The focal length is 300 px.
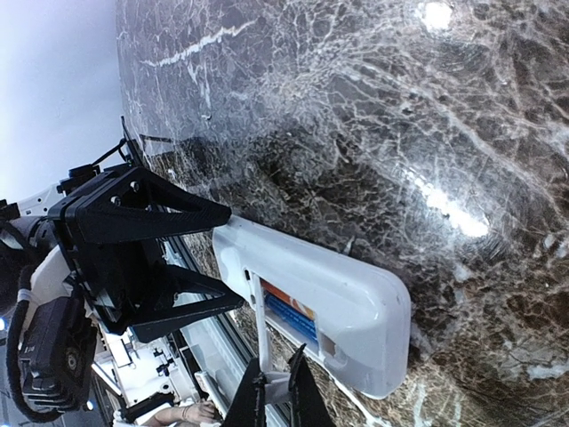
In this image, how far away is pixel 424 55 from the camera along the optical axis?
6.0cm

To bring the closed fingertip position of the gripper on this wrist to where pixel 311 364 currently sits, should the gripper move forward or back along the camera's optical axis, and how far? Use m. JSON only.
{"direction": "forward", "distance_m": 0.064}

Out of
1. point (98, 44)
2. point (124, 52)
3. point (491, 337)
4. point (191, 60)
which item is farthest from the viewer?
point (98, 44)

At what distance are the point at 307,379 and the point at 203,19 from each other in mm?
181

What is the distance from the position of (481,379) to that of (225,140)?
16.3 cm

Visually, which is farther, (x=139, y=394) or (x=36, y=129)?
(x=139, y=394)

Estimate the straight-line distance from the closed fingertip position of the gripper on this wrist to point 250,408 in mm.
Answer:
31

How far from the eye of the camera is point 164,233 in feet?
0.497

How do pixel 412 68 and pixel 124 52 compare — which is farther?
pixel 124 52

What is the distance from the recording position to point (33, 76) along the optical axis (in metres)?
0.437

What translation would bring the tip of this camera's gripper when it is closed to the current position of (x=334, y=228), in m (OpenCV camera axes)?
(0.021, -0.047, 0.016)

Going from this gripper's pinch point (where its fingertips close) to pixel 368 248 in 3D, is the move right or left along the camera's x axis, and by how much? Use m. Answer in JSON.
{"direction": "right", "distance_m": 0.030}

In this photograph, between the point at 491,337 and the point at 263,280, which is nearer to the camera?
the point at 491,337

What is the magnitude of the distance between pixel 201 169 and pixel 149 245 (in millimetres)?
68

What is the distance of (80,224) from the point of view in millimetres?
134

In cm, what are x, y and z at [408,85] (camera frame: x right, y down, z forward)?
(3.3, -3.2, 6.7)

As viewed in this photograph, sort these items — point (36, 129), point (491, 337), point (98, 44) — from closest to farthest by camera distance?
point (491, 337) → point (98, 44) → point (36, 129)

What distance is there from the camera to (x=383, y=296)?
78mm

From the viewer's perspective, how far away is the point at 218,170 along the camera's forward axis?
189 mm

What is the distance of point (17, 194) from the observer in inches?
21.62

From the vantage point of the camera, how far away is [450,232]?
0.069m

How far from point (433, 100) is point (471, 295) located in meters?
0.051

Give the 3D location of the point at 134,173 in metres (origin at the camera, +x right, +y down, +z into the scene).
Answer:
(-0.087, -0.025, 0.172)

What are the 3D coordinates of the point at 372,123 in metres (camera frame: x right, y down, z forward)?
(0.028, -0.026, 0.081)

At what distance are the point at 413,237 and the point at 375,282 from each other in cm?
1.7

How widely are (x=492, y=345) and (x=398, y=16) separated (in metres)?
0.090

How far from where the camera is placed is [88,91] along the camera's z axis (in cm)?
52.2
